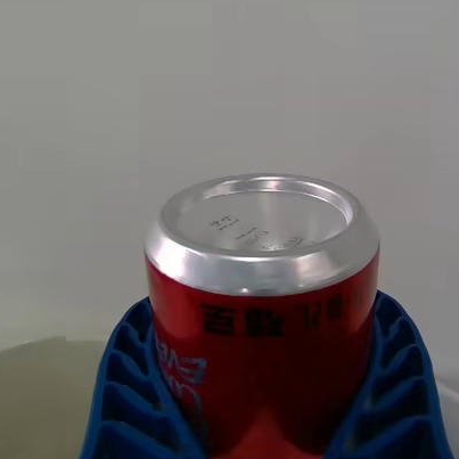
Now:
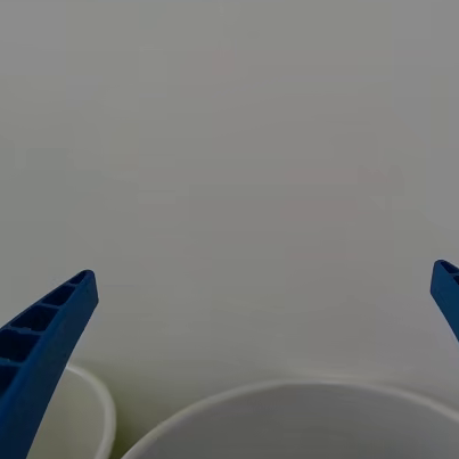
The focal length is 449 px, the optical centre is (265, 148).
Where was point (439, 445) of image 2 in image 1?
out of view
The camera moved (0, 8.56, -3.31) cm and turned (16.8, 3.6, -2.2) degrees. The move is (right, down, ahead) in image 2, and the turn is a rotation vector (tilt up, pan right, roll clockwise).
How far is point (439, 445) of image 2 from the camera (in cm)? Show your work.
Match in image 1: out of view, so can't triangulate
Depth by eye ~ 24.5 cm
